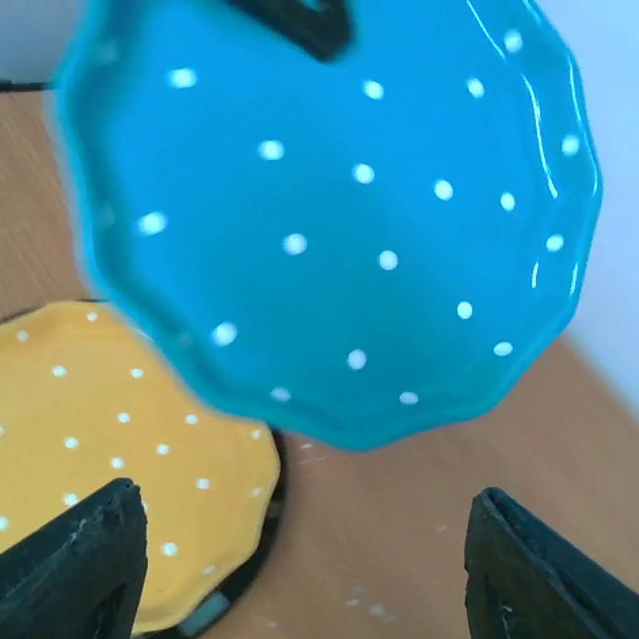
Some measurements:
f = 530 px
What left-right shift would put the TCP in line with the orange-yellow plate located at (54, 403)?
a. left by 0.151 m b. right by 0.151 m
a
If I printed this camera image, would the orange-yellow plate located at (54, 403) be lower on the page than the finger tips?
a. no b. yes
a
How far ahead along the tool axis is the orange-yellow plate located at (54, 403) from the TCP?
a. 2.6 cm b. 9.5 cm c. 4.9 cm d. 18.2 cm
d
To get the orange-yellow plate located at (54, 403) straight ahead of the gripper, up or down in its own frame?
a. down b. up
a
